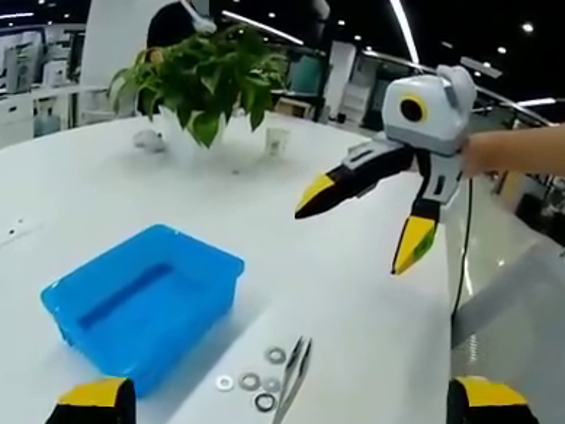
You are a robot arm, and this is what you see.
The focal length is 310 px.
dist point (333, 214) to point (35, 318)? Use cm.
51.0 cm
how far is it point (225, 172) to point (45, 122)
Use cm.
348.9 cm
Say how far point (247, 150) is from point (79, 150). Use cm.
48.9 cm
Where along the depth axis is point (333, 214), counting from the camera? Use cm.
58.0 cm
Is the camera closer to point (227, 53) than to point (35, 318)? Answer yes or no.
no
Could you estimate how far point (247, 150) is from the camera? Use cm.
88.5 cm
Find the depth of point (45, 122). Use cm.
270.2 cm
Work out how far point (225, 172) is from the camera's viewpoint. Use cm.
68.2 cm
